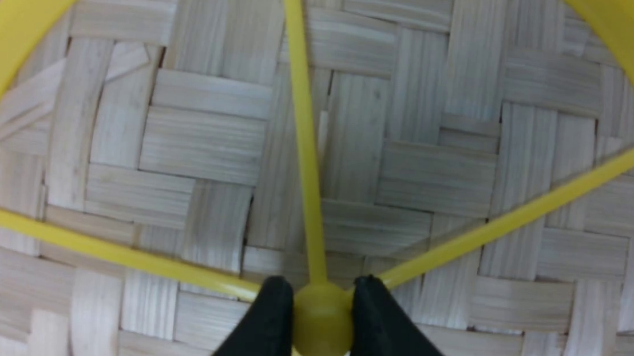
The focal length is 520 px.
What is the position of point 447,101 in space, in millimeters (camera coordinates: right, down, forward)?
(31, -18, 123)

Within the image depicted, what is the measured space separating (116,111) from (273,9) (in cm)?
4.6

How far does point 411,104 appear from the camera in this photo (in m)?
0.123

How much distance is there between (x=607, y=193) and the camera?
12.5 cm

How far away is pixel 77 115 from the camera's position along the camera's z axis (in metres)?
0.128

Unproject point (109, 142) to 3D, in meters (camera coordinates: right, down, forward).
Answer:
(-0.051, -0.009, 0.127)

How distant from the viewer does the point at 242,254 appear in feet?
0.419

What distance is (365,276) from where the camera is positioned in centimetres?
11.6

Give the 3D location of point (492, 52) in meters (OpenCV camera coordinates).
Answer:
(0.042, -0.030, 0.124)

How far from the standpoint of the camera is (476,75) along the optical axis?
4.86 inches

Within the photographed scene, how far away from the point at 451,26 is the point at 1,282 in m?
0.129

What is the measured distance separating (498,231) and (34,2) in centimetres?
12.6

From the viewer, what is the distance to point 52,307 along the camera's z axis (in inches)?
5.17

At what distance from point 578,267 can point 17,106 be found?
144mm

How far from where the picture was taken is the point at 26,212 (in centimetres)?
13.0

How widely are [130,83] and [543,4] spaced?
103mm

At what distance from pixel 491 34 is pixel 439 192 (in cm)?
4.0

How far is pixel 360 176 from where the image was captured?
122mm
